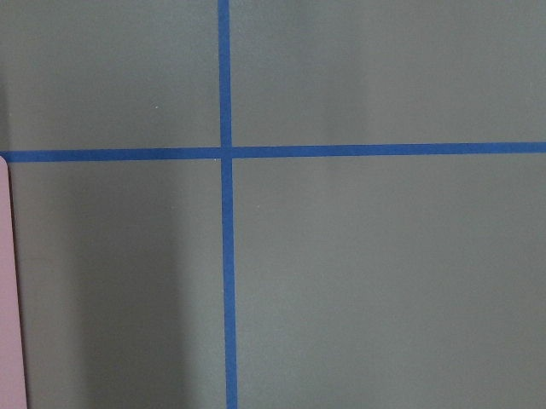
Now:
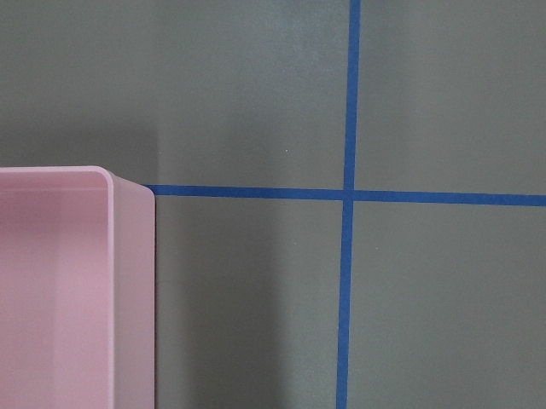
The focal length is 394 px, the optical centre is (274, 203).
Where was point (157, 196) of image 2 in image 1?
[10, 163]
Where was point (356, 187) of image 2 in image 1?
[234, 144]
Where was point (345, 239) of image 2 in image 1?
[225, 200]
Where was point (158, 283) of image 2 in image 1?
[18, 262]
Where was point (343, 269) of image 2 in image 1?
[225, 232]
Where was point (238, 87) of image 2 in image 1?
[97, 37]
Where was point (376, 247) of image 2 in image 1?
[258, 206]
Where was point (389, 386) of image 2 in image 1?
[278, 348]
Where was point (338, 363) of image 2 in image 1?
[225, 330]
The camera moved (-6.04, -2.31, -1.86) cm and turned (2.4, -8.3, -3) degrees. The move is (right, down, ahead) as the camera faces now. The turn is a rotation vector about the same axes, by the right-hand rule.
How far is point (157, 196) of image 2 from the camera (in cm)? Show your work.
Match in image 1: (10, 163)
Lens distortion: small
Corrected for the turn = (10, 163) rotated by (-2.4, 8.3, 3) degrees = (88, 171)
Disparity in x = 88 - 157 = -69 px
Pixels from centre = 88 - 274 = -186 px
Depth = (focal length * move right - pixels from centre * move ahead) / disparity = (394 * (-6.04) - (-186) * (-1.86)) / (-69) = (-2379.76 - 345.96) / (-69) = -2725.72 / (-69) = 39.5 cm
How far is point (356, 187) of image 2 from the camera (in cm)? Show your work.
Match in image 1: (234, 144)
Lens distortion: small
Corrected for the turn = (234, 144) rotated by (-2.4, 8.3, 3) degrees = (294, 160)
Disparity in x = 294 - 356 = -62 px
Pixels from centre = 294 - 274 = 20 px
Depth = (focal length * move right - pixels from centre * move ahead) / disparity = (394 * (-6.04) - 20 * (-1.86)) / (-62) = (-2379.76 - (-37.2)) / (-62) = -2342.56 / (-62) = 37.8 cm
